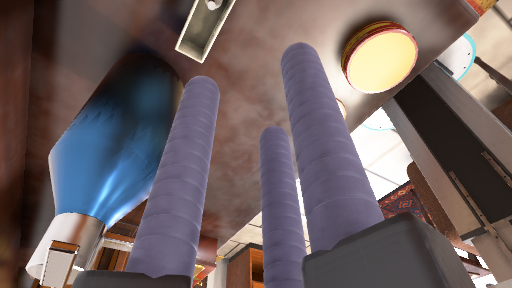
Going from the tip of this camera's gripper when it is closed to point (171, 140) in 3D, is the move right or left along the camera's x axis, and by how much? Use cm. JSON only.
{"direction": "left", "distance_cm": 3.1}

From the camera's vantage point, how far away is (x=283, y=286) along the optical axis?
88 millimetres

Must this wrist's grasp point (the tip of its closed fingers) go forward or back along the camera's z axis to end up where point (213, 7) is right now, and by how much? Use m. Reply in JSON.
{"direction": "forward", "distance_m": 0.119}

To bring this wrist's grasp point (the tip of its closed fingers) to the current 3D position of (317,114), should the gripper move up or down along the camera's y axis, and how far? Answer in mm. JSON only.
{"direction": "down", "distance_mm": 18}

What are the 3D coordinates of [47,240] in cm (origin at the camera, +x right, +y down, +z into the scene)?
(-15.2, 7.0, 19.7)

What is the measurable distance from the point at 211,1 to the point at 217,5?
15 mm

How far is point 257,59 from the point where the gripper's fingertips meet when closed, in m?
0.25

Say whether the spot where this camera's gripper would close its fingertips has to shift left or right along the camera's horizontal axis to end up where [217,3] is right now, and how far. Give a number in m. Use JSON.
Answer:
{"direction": "left", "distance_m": 0.039}

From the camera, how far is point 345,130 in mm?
75

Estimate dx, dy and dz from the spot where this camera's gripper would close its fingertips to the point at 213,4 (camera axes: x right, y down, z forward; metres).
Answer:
(-0.041, -0.106, 0.117)

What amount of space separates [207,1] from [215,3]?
1.3 centimetres

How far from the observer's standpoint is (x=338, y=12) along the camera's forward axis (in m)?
0.33

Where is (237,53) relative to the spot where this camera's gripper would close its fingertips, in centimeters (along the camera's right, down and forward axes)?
(-2.6, -9.5, 22.3)

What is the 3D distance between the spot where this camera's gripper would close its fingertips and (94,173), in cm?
17.0

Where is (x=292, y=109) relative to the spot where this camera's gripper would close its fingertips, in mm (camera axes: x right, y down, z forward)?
(11, 15, -51)

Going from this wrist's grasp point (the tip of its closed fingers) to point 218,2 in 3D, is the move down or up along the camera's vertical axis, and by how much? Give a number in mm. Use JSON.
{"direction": "up", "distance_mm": 113}

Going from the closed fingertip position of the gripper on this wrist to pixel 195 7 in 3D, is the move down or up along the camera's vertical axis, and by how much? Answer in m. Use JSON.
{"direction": "up", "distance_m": 0.120}

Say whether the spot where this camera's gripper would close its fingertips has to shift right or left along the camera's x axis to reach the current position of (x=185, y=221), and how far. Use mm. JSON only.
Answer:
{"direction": "left", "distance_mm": 20}

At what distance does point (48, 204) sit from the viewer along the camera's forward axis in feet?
1.93
